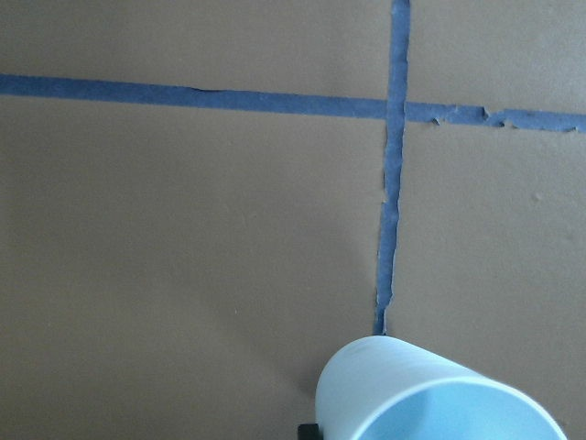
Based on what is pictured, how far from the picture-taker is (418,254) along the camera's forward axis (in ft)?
0.731

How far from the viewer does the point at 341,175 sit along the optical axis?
21.7 centimetres

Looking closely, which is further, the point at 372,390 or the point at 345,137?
the point at 345,137

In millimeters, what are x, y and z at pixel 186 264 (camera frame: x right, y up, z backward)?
(-54, -21, -214)

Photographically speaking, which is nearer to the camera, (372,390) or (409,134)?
(372,390)

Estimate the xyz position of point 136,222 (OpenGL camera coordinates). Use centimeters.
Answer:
(-7.8, 0.0, -21.1)

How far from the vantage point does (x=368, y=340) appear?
0.719ft

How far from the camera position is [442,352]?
226 millimetres

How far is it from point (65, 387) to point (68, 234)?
7.7 centimetres

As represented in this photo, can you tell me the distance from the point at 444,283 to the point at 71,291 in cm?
19.0

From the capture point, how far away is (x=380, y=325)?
22.3 cm

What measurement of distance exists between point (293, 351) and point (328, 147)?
0.106 meters

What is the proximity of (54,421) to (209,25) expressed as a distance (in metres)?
0.211

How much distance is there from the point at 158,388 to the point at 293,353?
70 mm

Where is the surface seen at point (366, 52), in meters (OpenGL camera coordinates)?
(0.037, 0.086, -0.215)

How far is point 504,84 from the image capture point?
222 mm

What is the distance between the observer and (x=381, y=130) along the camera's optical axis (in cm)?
21.8

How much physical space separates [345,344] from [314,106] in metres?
0.123

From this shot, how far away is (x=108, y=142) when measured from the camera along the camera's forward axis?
0.682ft

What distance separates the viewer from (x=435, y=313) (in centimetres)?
22.5
